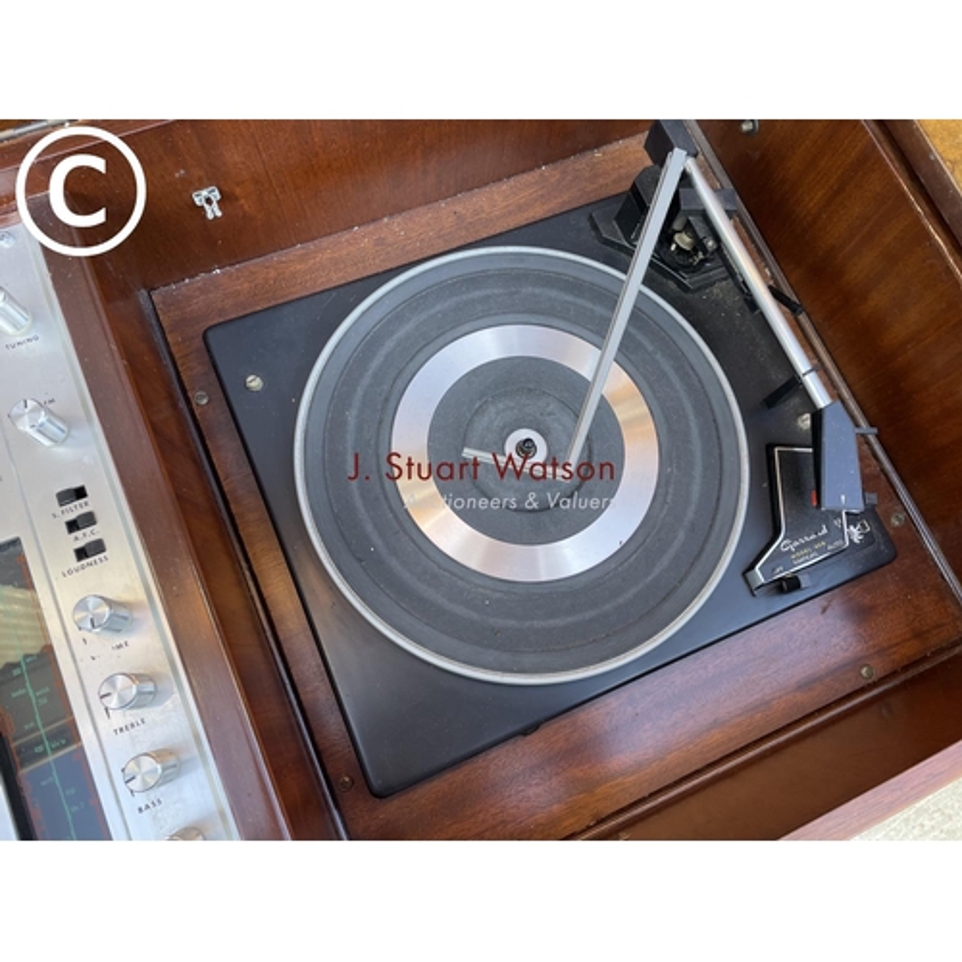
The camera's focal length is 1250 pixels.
- For a 26 cm opening, is the record player at column 545, row 468 narrow enough? Reply YES or NO.
= NO
- Hey, how wide's the turntable platter at column 503, row 480 (cm)? Leave out the unit.
= 26.5
- What distance separates the record player at column 545, row 468 from the camera (cm)? Leave out the unit.
= 73.0
